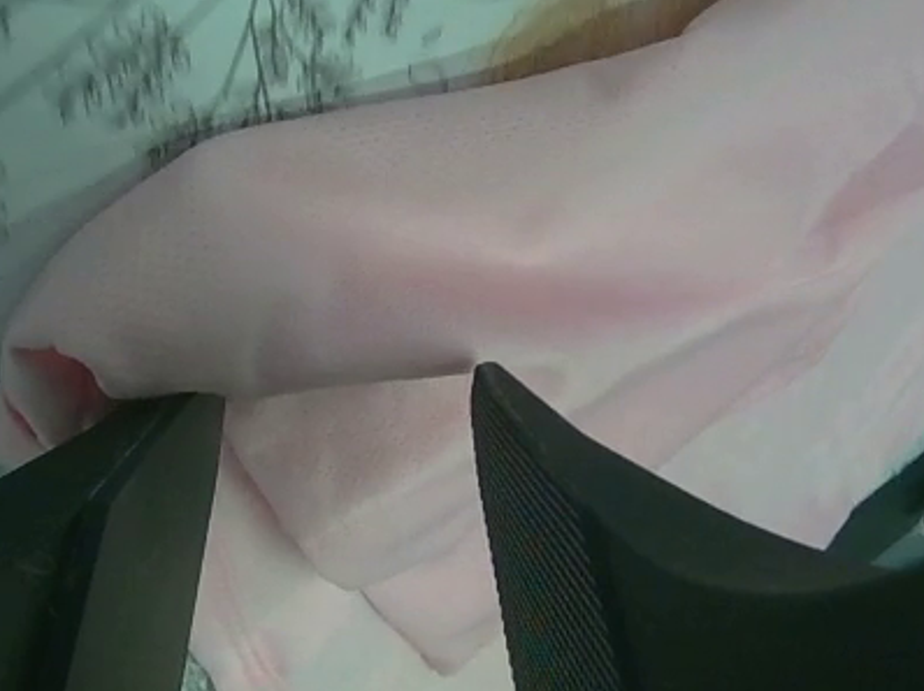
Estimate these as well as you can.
Give the lateral move that would center the gripper on the pink cloth at (x=764, y=242). [centimeters] Answer in JSON. Use signs: + is right.
=> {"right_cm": 9.9}
If the gripper moves 2.6 centimetres in the direction it points, is it still short of the pink cloth at (x=764, y=242), or not? Answer in JSON.
=> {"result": true}
